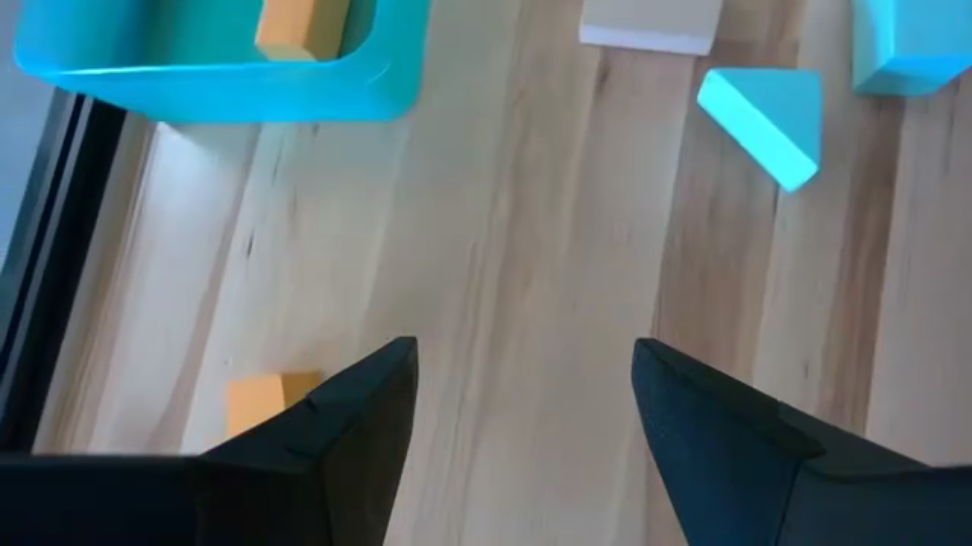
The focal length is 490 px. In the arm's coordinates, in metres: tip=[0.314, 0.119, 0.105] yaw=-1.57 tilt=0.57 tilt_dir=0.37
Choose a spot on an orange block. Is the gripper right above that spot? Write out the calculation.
Orange block: at (261, 395)
Going straight down, the gripper lands at: (572, 363)
Offset right in the image ≈ -0.136 m
Offset up in the image ≈ -0.014 m
Image right, in the arm's axes = (cos(yaw), sin(yaw)) = (cos(-1.57), sin(-1.57)) = (0.001, -1.000)
Image up, in the arm's axes = (-sin(yaw), cos(yaw)) = (1.000, 0.001)
Move = offset right * image right + offset up * image up = -0.136 * (0.001, -1.000) + (-0.014) * (1.000, 0.001) = (-0.014, 0.136) m
New position = tip + move = (0.314, 0.119) + (-0.014, 0.136) = (0.300, 0.255) m
Length of the move = sqrt((-0.014)^2 + 0.136^2) = 0.137 m
Lined up (within 0.02 m)? 0.137 >= 0.02, so no
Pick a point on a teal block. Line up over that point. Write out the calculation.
Teal block: at (761, 100)
Going straight down, the gripper lands at: (572, 363)
Offset right in the image ≈ 0.079 m
Offset up in the image ≈ 0.103 m
Image right, in the arm's axes = (cos(yaw), sin(yaw)) = (cos(-1.57), sin(-1.57)) = (0.001, -1.000)
Image up, in the arm's axes = (-sin(yaw), cos(yaw)) = (1.000, 0.001)
Move = offset right * image right + offset up * image up = 0.079 * (0.001, -1.000) + 0.103 * (1.000, 0.001) = (0.103, -0.079) m
New position = tip + move = (0.314, 0.119) + (0.103, -0.079) = (0.417, 0.040) m
Length of the move = sqrt(0.103^2 + (-0.079)^2) = 0.130 m
Already lined up (within 0.02 m)? 0.130 >= 0.02, so no
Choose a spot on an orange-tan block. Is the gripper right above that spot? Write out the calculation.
Orange-tan block: at (301, 23)
Going straight down, the gripper lands at: (572, 363)
Offset right in the image ≈ -0.124 m
Offset up in the image ≈ 0.165 m
Image right, in the arm's axes = (cos(yaw), sin(yaw)) = (cos(-1.57), sin(-1.57)) = (0.001, -1.000)
Image up, in the arm's axes = (-sin(yaw), cos(yaw)) = (1.000, 0.001)
Move = offset right * image right + offset up * image up = -0.124 * (0.001, -1.000) + 0.165 * (1.000, 0.001) = (0.165, 0.124) m
New position = tip + move = (0.314, 0.119) + (0.165, 0.124) = (0.479, 0.243) m
Length of the move = sqrt(0.165^2 + 0.124^2) = 0.206 m
Lined up (within 0.02 m)? 0.206 >= 0.02, so no
